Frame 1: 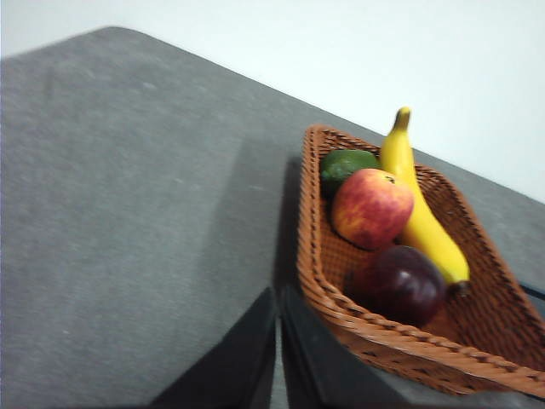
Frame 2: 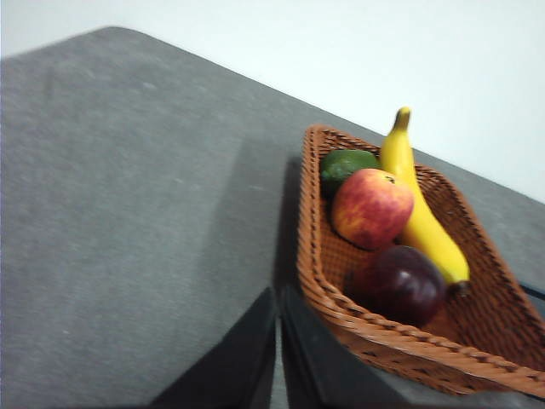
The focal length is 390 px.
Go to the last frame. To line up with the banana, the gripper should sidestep right.
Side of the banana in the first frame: right.
